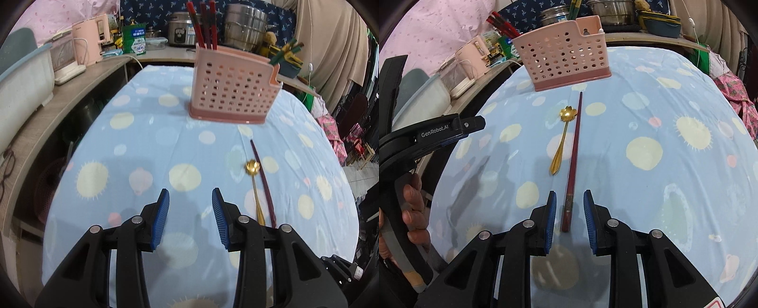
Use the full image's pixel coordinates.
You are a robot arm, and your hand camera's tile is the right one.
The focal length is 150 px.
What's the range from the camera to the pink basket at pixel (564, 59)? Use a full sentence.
The pink basket at pixel (564, 59) appears at a camera distance of 25.5 cm.
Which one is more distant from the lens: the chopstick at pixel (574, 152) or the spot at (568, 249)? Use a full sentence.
Looking at the chopstick at pixel (574, 152) and the spot at (568, 249), the one further back is the chopstick at pixel (574, 152).
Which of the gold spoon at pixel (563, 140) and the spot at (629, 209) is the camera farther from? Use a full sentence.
In terms of distance to the camera, between the gold spoon at pixel (563, 140) and the spot at (629, 209) the larger belongs to the gold spoon at pixel (563, 140).
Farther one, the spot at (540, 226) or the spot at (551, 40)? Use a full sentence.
Comparing the spot at (551, 40) and the spot at (540, 226), the more distant object is the spot at (551, 40).
